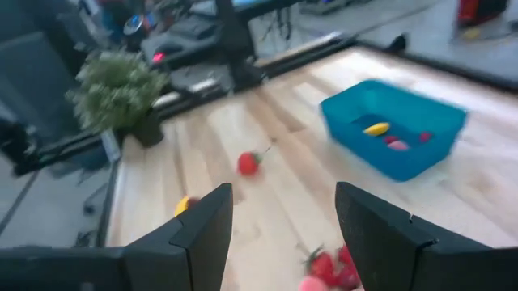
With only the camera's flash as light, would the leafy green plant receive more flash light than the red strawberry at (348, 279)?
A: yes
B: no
B: no

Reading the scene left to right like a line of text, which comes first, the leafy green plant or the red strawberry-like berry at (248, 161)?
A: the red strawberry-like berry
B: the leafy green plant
B: the leafy green plant

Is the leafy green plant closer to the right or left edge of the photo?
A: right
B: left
B: left

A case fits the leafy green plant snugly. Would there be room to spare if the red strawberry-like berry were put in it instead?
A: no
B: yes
B: yes

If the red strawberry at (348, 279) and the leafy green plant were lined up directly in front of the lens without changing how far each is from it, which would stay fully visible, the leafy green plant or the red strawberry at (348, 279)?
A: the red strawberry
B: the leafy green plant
A: the red strawberry

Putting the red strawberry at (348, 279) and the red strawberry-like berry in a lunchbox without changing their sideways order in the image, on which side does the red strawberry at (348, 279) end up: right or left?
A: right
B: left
A: right

